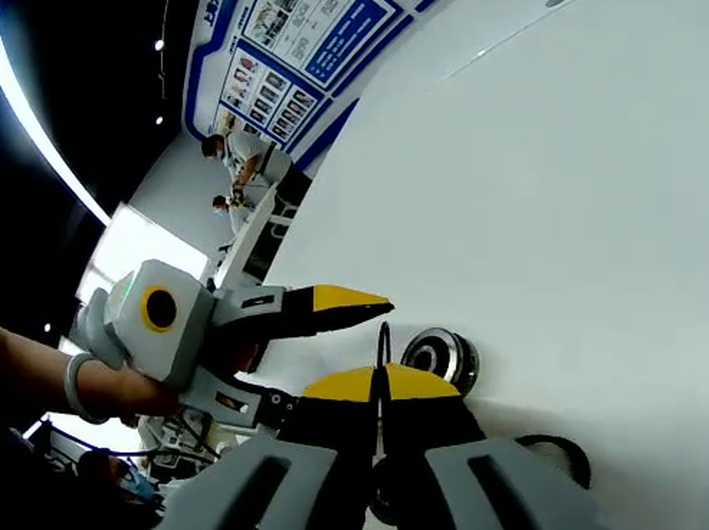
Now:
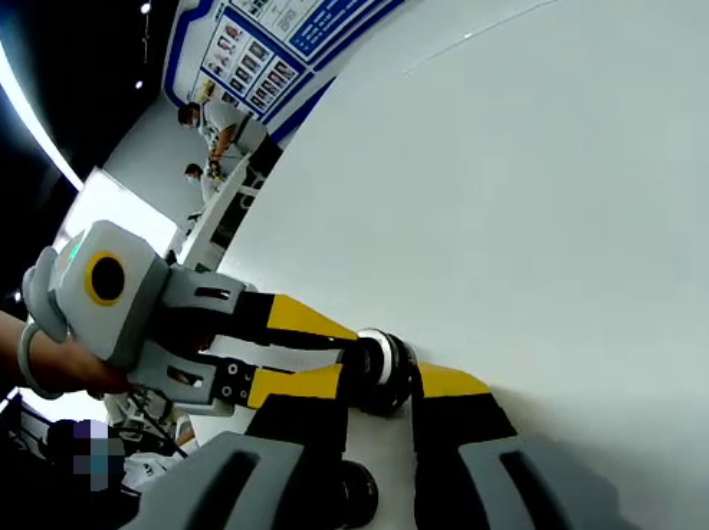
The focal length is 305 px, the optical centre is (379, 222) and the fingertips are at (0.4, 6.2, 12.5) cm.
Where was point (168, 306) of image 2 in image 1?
[218, 325]
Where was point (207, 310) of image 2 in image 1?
[256, 316]
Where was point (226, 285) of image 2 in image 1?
[269, 291]
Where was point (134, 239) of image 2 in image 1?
[181, 274]
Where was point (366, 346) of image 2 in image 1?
[430, 344]
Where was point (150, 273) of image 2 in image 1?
[198, 302]
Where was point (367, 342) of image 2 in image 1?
[432, 340]
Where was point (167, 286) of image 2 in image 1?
[214, 311]
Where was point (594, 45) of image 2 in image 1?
[602, 48]
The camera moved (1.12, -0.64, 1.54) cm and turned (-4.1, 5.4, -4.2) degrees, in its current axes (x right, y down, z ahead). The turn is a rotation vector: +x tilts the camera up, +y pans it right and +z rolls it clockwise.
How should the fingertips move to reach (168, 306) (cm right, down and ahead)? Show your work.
In image 1: (218, 325)
Lens distortion: too large to triangulate
Depth by eye ~ 14.4 cm
Right of the camera ~ -12.5 cm
Down from the camera ~ 5.0 cm
From the fingertips = (right, down, depth) - fingertips = (-12.5, 5.0, 14.4) - (0.4, 6.2, 12.5) = (-12.9, -1.2, 1.9) cm
Would the fingertips close on that exact spot? no
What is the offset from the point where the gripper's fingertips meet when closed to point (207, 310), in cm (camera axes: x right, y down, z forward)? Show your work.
In image 1: (256, 316)
Lens distortion: too large to triangulate
Depth by eye ~ 14.6 cm
Right of the camera ~ -9.6 cm
Down from the camera ~ 4.9 cm
From the fingertips = (right, down, depth) - fingertips = (-9.6, 4.9, 14.6) - (0.4, 6.2, 12.5) = (-10.0, -1.3, 2.1) cm
Would the fingertips close on that exact spot? no
